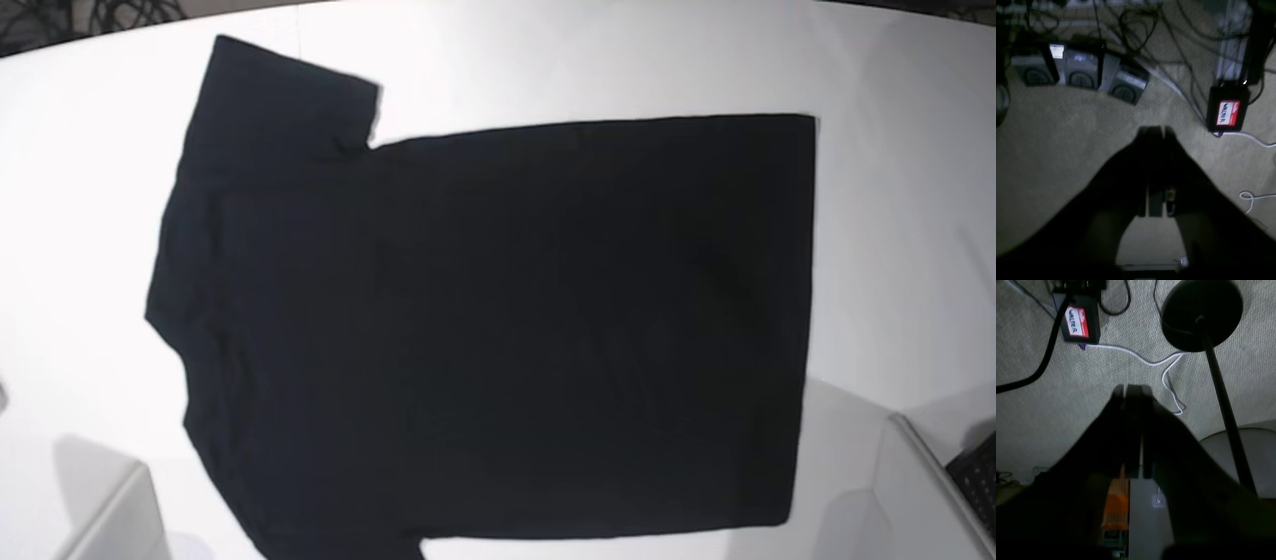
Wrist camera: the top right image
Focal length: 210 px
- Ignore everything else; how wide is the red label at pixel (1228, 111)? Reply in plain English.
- Close to 5.1 cm.
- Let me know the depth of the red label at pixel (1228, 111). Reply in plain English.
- Looks like 52.9 cm.
